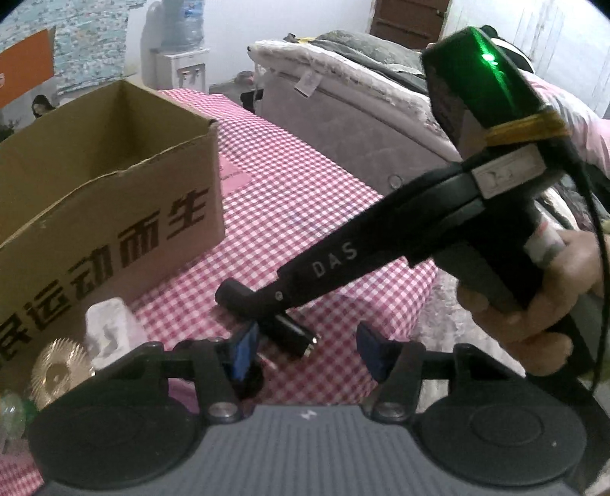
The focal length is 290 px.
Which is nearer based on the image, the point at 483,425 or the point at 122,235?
the point at 483,425

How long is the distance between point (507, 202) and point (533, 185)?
1.3 centimetres

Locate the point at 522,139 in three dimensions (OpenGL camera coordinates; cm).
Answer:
(7.5, 4.2, -7.0)

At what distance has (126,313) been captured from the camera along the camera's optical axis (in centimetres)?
14.6

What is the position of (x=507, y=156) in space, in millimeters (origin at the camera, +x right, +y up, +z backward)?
(69, 36, -76)

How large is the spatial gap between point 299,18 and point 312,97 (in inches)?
73.68

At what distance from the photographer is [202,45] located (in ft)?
4.091

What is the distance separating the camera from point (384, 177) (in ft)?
1.933

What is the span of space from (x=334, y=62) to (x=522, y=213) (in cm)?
57.2

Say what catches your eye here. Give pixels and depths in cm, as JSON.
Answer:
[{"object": "open cardboard box", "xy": [99, 179], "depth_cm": 11.5}]

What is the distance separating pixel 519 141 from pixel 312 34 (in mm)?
2596

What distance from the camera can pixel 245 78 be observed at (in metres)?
1.700

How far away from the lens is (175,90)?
0.456m

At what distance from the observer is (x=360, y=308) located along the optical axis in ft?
0.707

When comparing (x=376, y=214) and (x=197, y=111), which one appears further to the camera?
(x=197, y=111)

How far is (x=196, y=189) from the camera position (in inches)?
7.03

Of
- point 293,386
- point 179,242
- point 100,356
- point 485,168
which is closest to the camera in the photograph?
point 485,168

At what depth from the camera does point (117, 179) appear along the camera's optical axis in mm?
125
